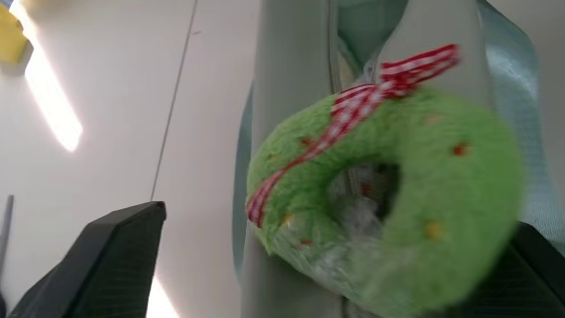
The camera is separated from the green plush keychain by 68 mm.
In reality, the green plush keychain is 50 mm wide.
